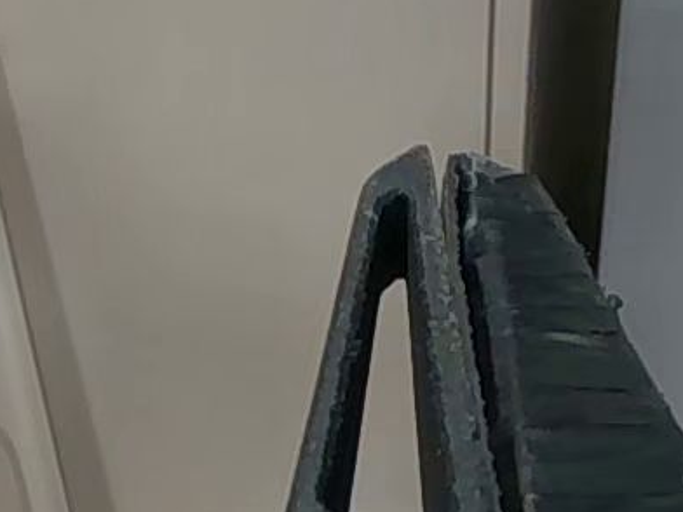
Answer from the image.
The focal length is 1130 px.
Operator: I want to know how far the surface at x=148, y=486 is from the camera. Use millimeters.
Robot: Approximately 795 millimeters.
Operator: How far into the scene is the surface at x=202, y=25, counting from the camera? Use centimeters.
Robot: Approximately 58.6 centimeters.
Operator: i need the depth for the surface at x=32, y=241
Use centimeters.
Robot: Approximately 70.9 centimeters.
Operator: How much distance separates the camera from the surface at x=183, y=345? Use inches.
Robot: Approximately 28.0 inches.
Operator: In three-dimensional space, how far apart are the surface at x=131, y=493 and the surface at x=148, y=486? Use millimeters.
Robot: Approximately 19 millimeters.
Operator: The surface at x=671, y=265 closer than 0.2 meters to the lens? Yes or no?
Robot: No.
